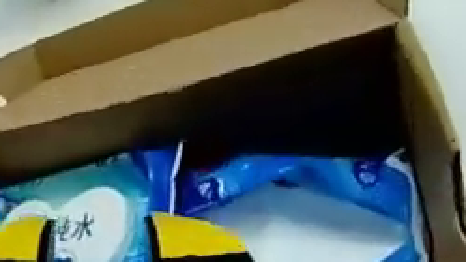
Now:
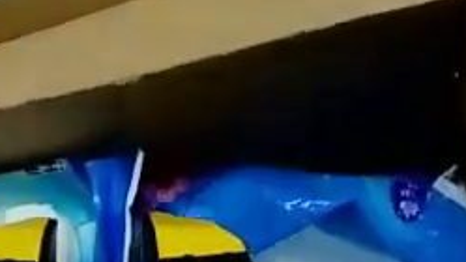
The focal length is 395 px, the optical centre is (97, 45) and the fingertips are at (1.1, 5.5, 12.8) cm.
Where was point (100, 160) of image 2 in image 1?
[153, 150]
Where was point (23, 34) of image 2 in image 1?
[82, 66]
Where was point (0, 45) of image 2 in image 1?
[63, 75]
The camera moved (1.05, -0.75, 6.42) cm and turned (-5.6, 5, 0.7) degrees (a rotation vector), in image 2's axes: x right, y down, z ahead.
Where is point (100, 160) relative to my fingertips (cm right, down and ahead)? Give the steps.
Match in image 1: (153, 150)
Lens distortion: small
Without the rotation = (153, 150) rotated by (5.6, -5, -0.7) degrees = (118, 108)
Shift in y = 108 − 160 = -52 px
Pixels from centre = 108 − 45 = 63 px
Depth = (focal length × move down − pixels from centre × move ahead) / shift = (395 × (-0.75) − 63 × 6.42) / (-52) = (-296.25 − 404.46) / (-52) = -700.71 / (-52) = 13.5 cm
Right of the camera = (x − centre x) × depth / focal length = (100 − 97) × 13.5 / 395 = 0.1 cm
Down from the camera = (y − centre y) × depth / focal length = (160 − 45) × 13.5 / 395 = 3.9 cm
Offset = (right, down, depth) − fingertips = (0.1, 3.9, 13.5) − (1.1, 5.5, 12.8) = (-1.0, -1.6, 0.7) cm
Between the fingers? maybe
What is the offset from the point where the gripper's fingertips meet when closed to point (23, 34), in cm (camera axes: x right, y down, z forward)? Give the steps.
Match in image 1: (82, 66)
Lens distortion: small
Without the rotation = (82, 66) rotated by (5.6, -5, -0.7) degrees = (47, 28)
Shift in x = 47 − 23 = 24 px
Pixels from centre = 47 − 97 = -50 px
Depth = (focal length × move right − pixels from centre × move ahead) / shift = (395 × 1.05 − (-50) × 6.42) / 24 = (414.75 − (-321)) / 24 = 735.75 / 24 = 30.7 cm
Right of the camera = (x − centre x) × depth / focal length = (23 − 97) × 30.7 / 395 = -5.8 cm
Down from the camera = (y − centre y) × depth / focal length = (34 − 45) × 30.7 / 395 = -0.9 cm
Offset = (right, down, depth) − fingertips = (-5.8, -0.9, 30.7) − (1.1, 5.5, 12.8) = (-6.9, -6.4, 17.9) cm
Between the fingers? no
